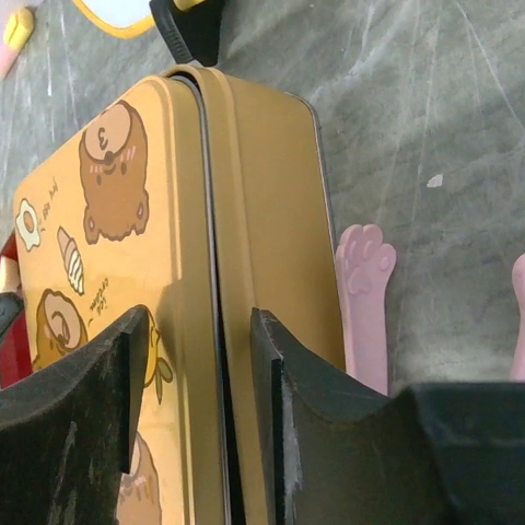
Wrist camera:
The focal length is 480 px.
Laying a cloth over one half of the frame, right or left, which half leaves the gold bear-printed tin lid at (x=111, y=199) uncovered?
Answer:
Right
Would pulling the gold bear-printed tin lid to the left bring it closer to the centre of the photo?
Answer:
No
